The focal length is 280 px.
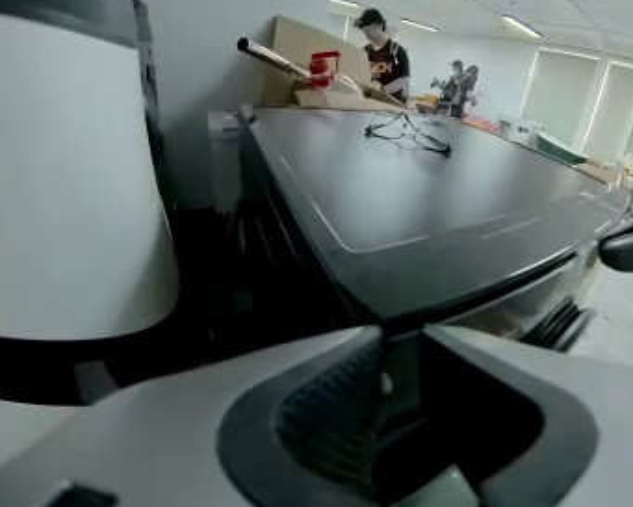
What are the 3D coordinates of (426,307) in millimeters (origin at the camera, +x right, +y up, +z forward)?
(54, -29, 137)

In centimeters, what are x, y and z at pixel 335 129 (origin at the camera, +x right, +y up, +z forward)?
(2.3, 20.0, 42.6)

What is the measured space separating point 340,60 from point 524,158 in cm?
127.4

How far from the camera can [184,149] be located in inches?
55.74

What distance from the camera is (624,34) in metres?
1.78

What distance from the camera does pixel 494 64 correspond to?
4.38 m

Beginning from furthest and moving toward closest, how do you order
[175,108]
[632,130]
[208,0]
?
[632,130]
[175,108]
[208,0]

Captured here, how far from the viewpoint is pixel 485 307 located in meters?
0.15

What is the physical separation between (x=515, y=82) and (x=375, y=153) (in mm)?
6654

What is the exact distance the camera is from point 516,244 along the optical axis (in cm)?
18.3

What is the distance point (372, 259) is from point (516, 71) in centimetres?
691.4

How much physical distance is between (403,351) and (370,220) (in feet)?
0.33

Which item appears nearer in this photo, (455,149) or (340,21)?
(455,149)

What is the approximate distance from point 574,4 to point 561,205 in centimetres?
506.9

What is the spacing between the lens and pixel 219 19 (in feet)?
3.48

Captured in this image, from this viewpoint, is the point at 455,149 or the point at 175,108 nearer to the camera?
the point at 455,149

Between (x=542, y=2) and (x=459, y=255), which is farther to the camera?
(x=542, y=2)

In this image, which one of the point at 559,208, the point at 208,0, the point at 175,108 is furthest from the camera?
the point at 175,108

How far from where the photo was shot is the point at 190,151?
1.44 meters

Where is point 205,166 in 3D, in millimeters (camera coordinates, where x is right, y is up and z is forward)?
(-631, 455, 1527)

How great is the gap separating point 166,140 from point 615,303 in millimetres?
3326

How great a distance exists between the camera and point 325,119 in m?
0.47

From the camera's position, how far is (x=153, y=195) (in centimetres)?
33.7
